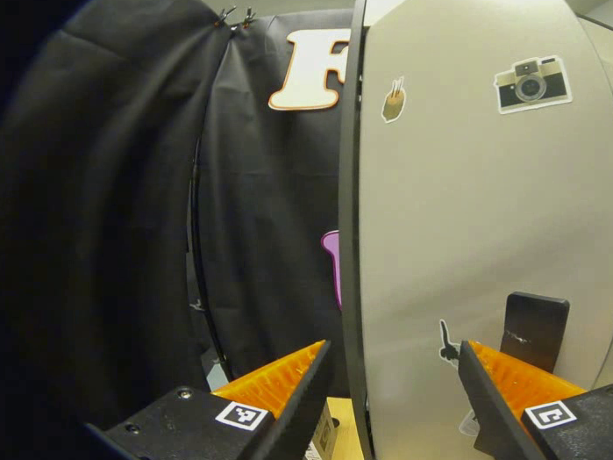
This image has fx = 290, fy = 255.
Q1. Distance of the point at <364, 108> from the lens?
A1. 27.9 cm

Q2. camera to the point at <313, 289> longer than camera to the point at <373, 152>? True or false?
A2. True

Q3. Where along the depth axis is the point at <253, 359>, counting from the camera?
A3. 70.5 cm

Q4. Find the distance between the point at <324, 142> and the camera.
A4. 62.5 cm

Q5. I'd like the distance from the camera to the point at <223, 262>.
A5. 68.8 cm

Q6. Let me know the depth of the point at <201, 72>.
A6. 60.8 cm

